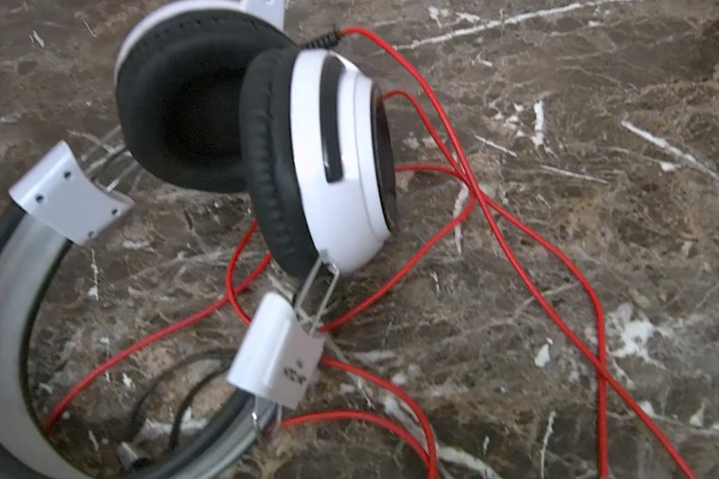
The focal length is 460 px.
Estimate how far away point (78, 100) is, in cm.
33.5
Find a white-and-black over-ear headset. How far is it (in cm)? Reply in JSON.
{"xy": [259, 115], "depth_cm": 17.7}
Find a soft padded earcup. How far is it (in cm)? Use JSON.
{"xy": [187, 62], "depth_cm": 20.7}
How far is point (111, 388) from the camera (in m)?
0.225
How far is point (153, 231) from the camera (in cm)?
27.2
